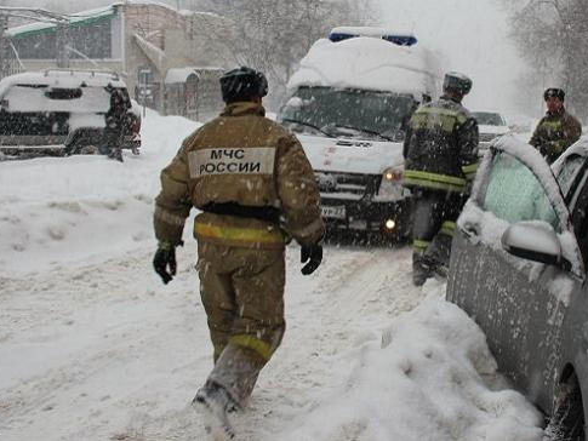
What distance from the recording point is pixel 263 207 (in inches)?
167

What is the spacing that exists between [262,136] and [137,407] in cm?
159

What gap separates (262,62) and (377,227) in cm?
4434

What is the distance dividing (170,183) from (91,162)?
12.1 metres

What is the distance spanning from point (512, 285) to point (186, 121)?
3091cm

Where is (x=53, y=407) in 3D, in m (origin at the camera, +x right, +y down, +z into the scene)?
(-1.26, 0.99, 4.84)

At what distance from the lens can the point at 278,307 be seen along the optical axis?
4.39 metres

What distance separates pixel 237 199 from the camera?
4.24 m

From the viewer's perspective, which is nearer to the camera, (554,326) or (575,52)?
(554,326)

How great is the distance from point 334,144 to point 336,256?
1.36 m

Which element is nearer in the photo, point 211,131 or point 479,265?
point 211,131

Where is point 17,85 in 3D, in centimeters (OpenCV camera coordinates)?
(-573, -281, 1912)

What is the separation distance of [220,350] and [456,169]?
3995 millimetres

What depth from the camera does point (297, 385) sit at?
16.7 ft

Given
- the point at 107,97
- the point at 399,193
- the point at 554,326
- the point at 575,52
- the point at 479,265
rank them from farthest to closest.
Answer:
the point at 575,52 > the point at 107,97 > the point at 399,193 > the point at 479,265 > the point at 554,326

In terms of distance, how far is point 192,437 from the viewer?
4.30m

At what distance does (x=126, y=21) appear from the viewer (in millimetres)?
48444

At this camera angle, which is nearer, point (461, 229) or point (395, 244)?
point (461, 229)

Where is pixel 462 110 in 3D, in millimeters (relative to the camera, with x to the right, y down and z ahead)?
(1476, -962, 7835)

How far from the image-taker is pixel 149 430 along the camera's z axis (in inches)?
174

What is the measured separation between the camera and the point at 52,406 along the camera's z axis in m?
4.86

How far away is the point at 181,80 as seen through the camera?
2047 inches

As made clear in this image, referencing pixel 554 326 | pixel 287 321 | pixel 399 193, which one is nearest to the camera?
pixel 554 326
